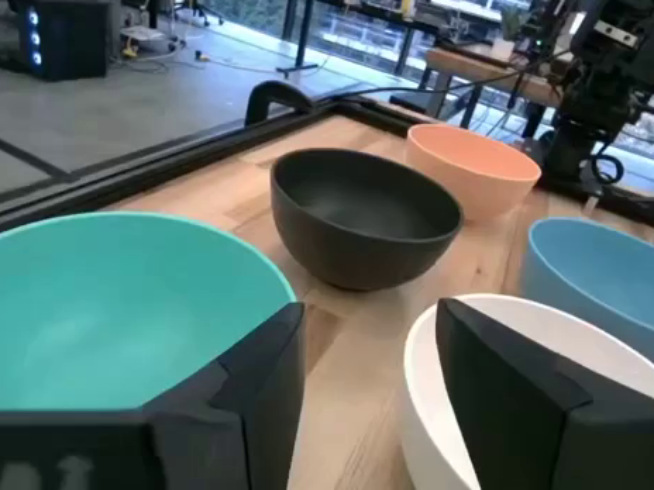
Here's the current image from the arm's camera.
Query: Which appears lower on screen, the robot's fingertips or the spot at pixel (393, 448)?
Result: the spot at pixel (393, 448)
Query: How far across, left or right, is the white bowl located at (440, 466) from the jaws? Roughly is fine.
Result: right: 0.03m
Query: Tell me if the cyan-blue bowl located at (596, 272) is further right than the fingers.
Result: yes
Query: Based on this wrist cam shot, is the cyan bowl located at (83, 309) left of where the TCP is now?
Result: yes
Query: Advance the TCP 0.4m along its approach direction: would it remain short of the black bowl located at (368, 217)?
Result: no
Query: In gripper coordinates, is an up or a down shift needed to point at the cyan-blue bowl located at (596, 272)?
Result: down
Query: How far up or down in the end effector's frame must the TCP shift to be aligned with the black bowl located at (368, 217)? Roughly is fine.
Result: down: 0.06m
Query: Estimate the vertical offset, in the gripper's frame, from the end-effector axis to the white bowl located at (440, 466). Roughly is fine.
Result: down: 0.08m
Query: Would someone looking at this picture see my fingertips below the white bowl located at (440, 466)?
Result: no
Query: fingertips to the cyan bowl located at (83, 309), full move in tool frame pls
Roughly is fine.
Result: left: 0.14m, down: 0.06m and forward: 0.11m
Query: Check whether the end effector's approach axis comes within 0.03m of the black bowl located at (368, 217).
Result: no
